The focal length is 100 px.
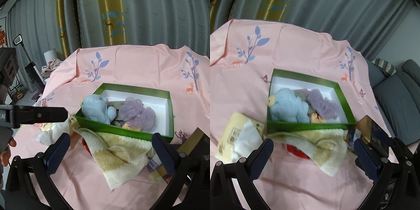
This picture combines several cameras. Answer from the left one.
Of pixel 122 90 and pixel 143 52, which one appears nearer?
pixel 122 90

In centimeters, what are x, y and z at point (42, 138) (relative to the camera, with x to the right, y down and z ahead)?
(-18.1, 9.4, 23.0)

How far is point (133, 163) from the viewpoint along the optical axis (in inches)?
7.43

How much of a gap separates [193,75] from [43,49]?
5.584 ft

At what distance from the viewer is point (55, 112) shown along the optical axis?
10.4cm

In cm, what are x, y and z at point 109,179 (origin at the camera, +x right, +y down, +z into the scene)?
(0.7, 17.7, 18.5)

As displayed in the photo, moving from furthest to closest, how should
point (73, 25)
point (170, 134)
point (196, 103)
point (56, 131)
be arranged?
point (73, 25), point (196, 103), point (56, 131), point (170, 134)

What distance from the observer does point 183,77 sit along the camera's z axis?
1.277 feet

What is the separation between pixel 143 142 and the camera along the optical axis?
0.690 ft

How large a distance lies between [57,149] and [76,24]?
125.4 cm

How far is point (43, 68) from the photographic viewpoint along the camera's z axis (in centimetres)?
69.1

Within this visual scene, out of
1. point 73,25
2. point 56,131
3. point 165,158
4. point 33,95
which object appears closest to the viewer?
point 165,158

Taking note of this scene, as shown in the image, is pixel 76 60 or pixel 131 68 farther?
pixel 76 60

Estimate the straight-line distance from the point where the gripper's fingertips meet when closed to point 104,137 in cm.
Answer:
13.3

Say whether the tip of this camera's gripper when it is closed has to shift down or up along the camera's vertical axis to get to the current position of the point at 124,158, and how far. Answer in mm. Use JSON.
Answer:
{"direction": "down", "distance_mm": 87}

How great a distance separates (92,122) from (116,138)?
2.89 inches

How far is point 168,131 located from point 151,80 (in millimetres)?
333

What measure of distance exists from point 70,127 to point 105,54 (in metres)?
0.471

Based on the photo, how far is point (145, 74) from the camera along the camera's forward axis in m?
0.488

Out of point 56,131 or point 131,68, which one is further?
point 131,68

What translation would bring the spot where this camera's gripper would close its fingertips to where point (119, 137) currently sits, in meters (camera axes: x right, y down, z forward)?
(0.025, 0.044, 0.108)

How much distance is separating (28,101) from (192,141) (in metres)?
2.096

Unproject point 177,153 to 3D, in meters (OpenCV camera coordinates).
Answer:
(0.062, 0.043, 0.061)

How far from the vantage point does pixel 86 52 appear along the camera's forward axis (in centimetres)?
60.9

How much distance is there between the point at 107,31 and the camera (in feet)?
2.535

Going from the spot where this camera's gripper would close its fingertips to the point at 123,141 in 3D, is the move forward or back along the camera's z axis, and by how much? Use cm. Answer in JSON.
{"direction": "forward", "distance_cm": 9.9}

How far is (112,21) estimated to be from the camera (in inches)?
27.06
